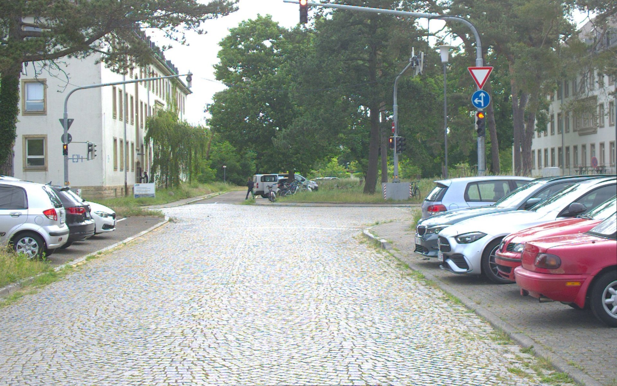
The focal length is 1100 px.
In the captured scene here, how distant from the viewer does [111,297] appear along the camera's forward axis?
556 inches

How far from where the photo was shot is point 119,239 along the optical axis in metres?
28.1

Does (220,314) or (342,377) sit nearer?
(342,377)

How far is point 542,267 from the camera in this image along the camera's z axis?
11.4m

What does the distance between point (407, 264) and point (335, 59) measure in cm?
4452

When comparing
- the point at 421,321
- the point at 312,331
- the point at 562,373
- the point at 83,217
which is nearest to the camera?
the point at 562,373

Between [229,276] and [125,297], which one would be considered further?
[229,276]

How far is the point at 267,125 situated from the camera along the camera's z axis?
253ft

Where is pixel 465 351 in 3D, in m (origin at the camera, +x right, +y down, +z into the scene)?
(1.41, 1.43, 9.74)

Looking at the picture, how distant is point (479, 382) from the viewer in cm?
838

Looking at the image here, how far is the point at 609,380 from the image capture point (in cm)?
849

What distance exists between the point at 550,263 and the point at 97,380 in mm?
5037

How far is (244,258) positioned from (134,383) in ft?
40.1

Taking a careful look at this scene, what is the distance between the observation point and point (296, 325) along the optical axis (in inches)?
443

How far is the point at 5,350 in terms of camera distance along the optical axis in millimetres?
9954

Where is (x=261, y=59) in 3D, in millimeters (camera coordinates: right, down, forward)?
(-3174, -9061, 77756)

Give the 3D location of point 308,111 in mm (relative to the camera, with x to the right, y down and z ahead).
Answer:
(136, -5216, 74730)

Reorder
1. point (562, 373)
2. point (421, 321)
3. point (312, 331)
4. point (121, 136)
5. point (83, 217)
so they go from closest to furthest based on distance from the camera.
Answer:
point (562, 373)
point (312, 331)
point (421, 321)
point (83, 217)
point (121, 136)

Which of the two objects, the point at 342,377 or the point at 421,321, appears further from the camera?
the point at 421,321

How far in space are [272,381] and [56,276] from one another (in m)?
9.96

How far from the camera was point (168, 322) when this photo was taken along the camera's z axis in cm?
1145

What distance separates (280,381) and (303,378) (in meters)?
0.31

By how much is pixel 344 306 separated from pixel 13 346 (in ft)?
13.7
